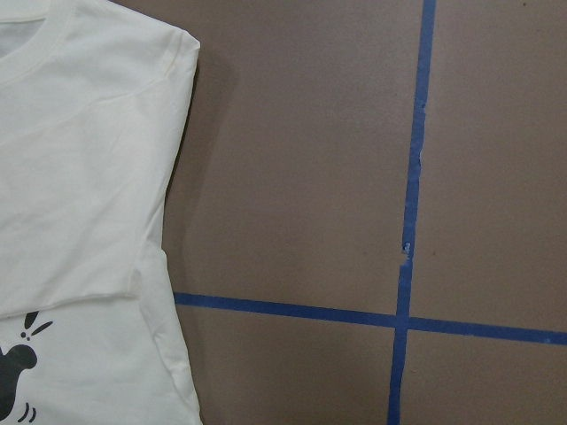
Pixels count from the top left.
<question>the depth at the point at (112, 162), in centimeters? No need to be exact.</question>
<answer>The depth is 35 cm.</answer>
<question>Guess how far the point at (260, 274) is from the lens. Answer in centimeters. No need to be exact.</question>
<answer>Approximately 34 cm.</answer>
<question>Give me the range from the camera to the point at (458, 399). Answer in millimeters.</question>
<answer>323 mm from the camera.</answer>
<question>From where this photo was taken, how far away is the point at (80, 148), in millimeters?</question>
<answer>Looks like 358 mm.</answer>
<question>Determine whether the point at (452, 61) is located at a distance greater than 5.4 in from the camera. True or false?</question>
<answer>true</answer>
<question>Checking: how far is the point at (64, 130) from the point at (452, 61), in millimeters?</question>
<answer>I'd say 336 mm.</answer>
